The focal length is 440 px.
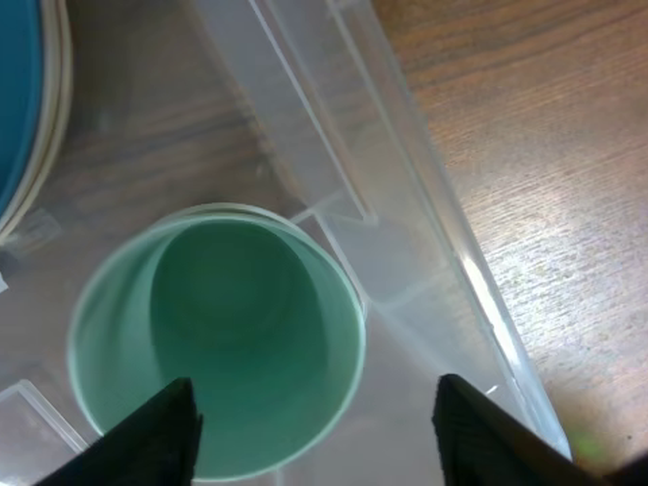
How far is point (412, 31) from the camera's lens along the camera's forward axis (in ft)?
0.736

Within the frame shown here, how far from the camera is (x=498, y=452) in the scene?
0.064 meters

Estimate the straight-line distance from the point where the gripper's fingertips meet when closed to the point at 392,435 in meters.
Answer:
0.206

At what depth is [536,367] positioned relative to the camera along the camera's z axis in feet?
0.944

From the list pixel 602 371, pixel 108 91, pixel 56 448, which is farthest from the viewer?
pixel 602 371

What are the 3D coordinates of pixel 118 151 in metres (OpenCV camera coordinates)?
(-0.098, -0.044, 0.208)

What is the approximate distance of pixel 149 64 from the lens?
0.667 feet

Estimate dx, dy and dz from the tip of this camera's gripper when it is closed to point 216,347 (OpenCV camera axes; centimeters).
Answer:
(-5.2, 1.8, 12.1)

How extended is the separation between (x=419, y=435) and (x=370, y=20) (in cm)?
24.6

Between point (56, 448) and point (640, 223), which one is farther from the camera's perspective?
point (640, 223)

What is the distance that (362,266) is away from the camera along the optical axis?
9.73 inches

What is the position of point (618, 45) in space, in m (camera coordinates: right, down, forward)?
(0.169, -0.113, 0.249)

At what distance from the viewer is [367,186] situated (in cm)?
23.8

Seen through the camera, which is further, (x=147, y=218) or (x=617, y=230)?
(x=617, y=230)

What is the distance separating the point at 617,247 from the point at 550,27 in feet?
0.469

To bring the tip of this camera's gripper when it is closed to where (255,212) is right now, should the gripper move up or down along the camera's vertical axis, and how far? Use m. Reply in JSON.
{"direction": "up", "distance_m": 0.049}

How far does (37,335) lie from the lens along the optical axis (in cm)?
21.9

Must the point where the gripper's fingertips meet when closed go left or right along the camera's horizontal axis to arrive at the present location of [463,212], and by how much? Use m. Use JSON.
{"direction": "right", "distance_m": 0.082}

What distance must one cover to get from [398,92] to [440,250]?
91 millimetres

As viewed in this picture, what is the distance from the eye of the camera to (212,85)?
0.211 metres

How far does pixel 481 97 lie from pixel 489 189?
51mm

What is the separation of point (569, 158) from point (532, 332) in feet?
0.362

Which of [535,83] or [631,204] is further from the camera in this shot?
[631,204]

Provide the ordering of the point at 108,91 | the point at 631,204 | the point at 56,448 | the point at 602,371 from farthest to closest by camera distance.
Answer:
the point at 602,371 > the point at 631,204 > the point at 56,448 > the point at 108,91

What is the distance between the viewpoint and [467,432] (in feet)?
0.251

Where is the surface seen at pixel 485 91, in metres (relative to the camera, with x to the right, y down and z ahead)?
(0.088, -0.083, 0.239)

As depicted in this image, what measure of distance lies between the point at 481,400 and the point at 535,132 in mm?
216
